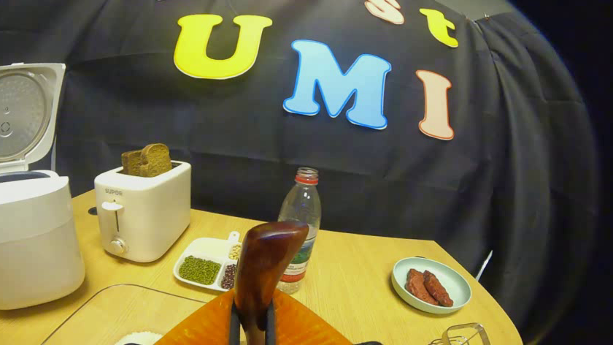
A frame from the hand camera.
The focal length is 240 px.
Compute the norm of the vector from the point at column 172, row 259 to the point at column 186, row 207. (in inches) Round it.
6 in
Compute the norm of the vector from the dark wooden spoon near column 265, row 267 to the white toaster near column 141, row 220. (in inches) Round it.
12 in
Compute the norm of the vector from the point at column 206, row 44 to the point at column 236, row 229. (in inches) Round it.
26 in
